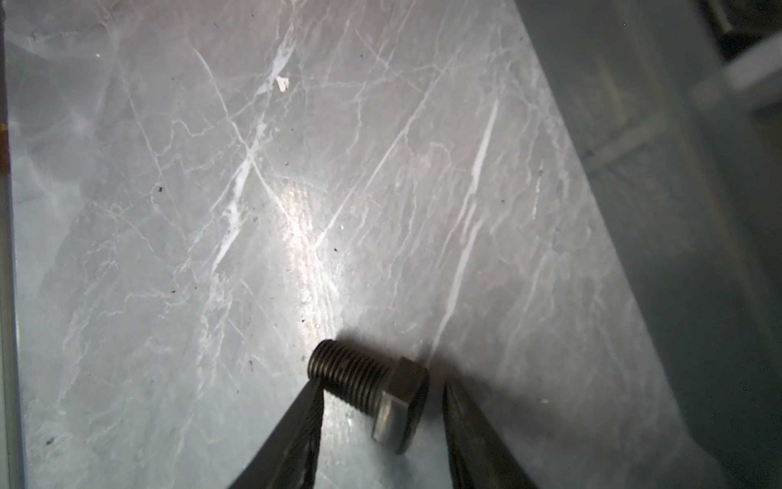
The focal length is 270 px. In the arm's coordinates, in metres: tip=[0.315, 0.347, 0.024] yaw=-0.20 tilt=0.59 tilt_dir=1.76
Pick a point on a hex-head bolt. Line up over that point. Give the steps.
Hex-head bolt: pixel (387, 393)
Where the gripper would land: (378, 393)
Gap right in the image ≈ 0.006 m
Gap up in the image ≈ 0.006 m
Image right, in the arm's axes = (cos(yaw), sin(yaw)) = (cos(-0.20), sin(-0.20)) = (0.980, -0.199)
Image up, in the arm's axes = (-sin(yaw), cos(yaw)) = (0.199, 0.980)
Move = gap right * image right + gap up * image up = 0.006 * (0.980, -0.199) + 0.006 * (0.199, 0.980) = (0.007, 0.005) m
Target = tip + move = (0.315, 0.347) + (0.007, 0.005) = (0.322, 0.352) m
Length of the move = sqrt(0.007^2 + 0.005^2) = 0.009 m
Lined up before the move (within 0.02 m)? 0.009 < 0.02, so yes
